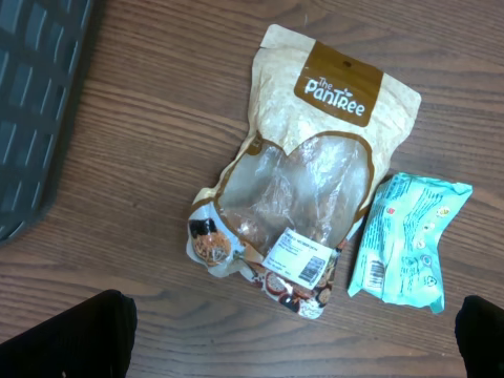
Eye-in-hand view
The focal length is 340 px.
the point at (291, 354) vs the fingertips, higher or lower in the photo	lower
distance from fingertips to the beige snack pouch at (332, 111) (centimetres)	22
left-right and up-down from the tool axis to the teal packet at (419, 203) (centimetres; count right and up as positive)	(11, -6)
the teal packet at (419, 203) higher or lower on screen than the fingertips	higher
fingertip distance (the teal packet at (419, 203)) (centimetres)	22
